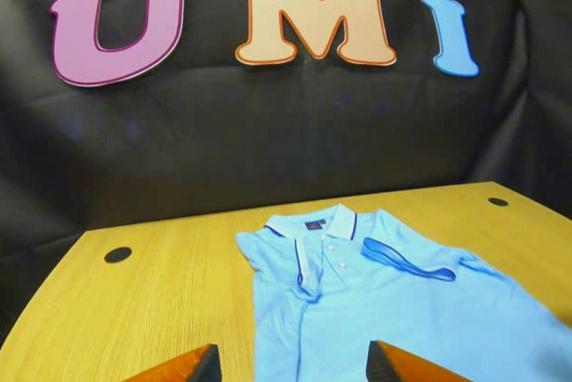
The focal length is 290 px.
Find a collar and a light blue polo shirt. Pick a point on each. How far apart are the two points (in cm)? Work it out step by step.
Collar: pixel (286, 225), depth ~ 52.4 cm
Light blue polo shirt: pixel (360, 283), depth ~ 35.4 cm
Gap in the image plane ~ 12.8 cm
Depth gap = 52.4 - 35.4 = 17.0 cm
Straight-line distance = sqrt(gap in the image plane**2 + depth gap**2) = sqrt(12.8**2 + 17.0**2) = 21.3 cm
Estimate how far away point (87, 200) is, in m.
0.50
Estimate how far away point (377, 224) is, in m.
0.50
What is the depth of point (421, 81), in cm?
53.5
